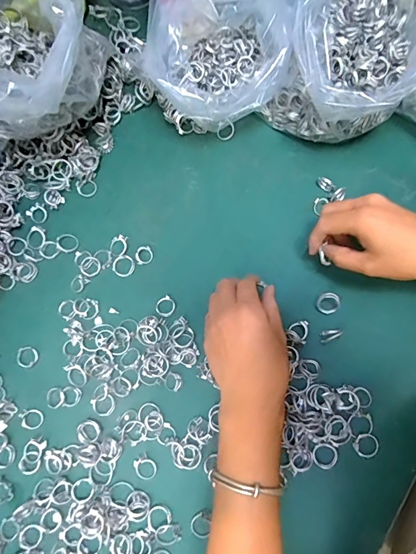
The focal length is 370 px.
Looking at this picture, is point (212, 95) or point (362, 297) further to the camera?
point (212, 95)

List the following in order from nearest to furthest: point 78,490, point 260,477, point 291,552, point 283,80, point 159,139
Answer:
point 260,477, point 291,552, point 78,490, point 283,80, point 159,139

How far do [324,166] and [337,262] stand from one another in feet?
0.444

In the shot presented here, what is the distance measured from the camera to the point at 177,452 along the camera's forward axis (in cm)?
34.4

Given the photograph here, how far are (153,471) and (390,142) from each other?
42.2cm

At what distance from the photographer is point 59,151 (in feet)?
1.480

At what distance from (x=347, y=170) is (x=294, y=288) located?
0.480ft

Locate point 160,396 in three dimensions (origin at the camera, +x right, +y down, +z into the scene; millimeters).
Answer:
(-45, 117, 363)

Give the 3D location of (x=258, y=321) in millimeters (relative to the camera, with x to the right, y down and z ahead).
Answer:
(40, 35, 282)

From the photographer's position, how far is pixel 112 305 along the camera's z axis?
400mm

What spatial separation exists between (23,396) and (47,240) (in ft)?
0.540

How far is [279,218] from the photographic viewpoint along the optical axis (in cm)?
40.5

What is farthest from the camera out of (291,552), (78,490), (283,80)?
(283,80)

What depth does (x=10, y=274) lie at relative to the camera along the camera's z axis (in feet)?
1.380

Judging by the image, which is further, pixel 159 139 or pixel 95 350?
pixel 159 139

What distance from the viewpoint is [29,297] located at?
41.7 cm

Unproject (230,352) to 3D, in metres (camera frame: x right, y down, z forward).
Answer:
(0.019, 0.059, 0.286)

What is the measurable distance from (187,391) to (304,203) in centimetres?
23.3

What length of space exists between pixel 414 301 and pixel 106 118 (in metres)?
0.400

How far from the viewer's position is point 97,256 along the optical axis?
0.418 metres

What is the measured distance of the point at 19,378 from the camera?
392mm

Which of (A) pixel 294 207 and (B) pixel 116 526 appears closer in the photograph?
(B) pixel 116 526

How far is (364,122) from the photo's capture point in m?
0.378
